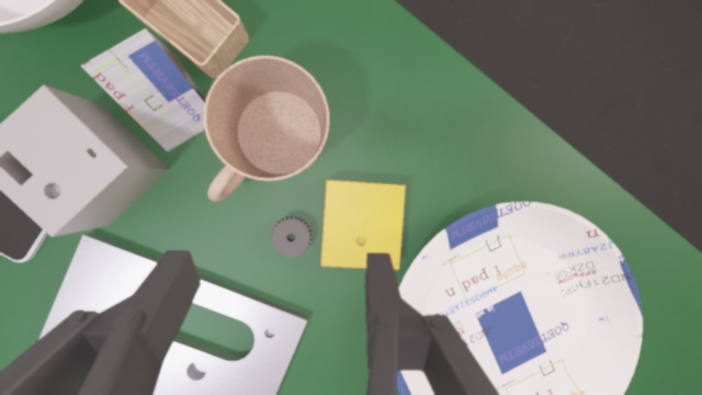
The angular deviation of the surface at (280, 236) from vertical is 89°.
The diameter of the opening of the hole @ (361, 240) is 0.9 centimetres.
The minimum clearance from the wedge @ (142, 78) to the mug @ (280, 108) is 1.7 centimetres.
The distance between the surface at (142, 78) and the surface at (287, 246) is 18.1 centimetres.
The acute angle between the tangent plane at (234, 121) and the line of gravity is 8°.
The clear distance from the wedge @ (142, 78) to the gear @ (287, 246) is 10.8 centimetres.
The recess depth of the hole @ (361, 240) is 0.5 centimetres.
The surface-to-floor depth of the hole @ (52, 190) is 0.7 centimetres.
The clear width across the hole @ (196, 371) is 1.8 centimetres.
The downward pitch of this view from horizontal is 84°.
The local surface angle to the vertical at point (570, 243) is 55°.
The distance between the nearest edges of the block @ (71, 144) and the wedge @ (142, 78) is 1.1 centimetres.
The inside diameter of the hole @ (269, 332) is 1.0 centimetres.
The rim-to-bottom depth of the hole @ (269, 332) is 0.5 centimetres.
